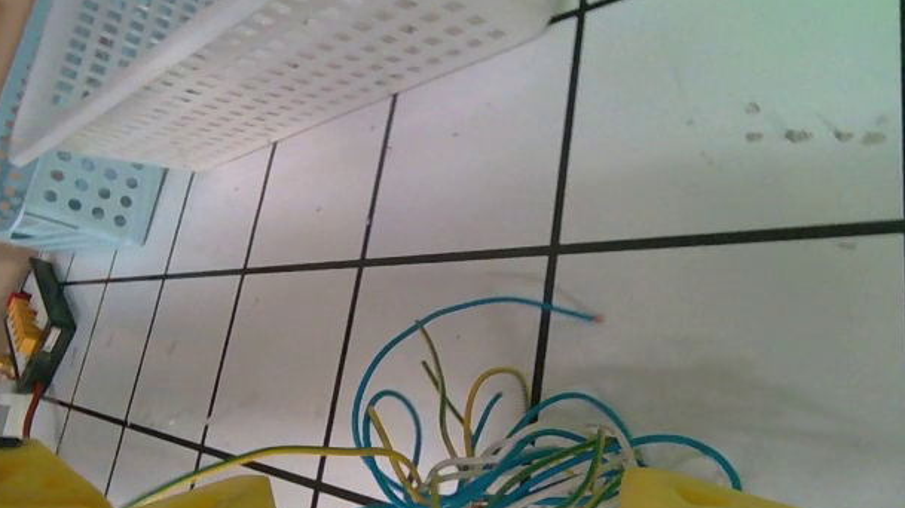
> Imagine wiping the image blank with a sideways stroke beginning at the left border. Does the pale blue basket at 63,202 vanish ahead of the centre point?
yes
> Which half of the picture would contain the part of the pale blue basket at 63,202, right or left, after a flip that keeps the left and right edges where they are?
left
